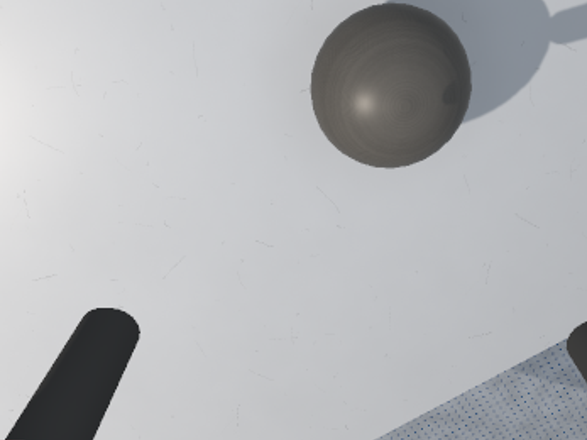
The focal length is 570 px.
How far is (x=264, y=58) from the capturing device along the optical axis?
270mm

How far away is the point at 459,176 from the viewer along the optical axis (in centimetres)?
29.6

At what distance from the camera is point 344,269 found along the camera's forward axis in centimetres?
31.7

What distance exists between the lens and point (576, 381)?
1.50 metres

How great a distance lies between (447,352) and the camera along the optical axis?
1.121 feet

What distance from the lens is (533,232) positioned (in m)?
0.31

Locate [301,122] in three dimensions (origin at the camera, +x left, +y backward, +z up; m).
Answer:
(-0.004, -0.283, 0.048)

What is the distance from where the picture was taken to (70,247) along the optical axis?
30.7 centimetres

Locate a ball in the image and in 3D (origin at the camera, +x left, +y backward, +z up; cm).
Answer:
[391,85], at (-3.6, -21.1, 4.9)

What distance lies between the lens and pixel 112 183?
0.29 meters

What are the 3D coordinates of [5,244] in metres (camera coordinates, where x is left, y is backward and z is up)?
(0.152, -0.305, -0.013)
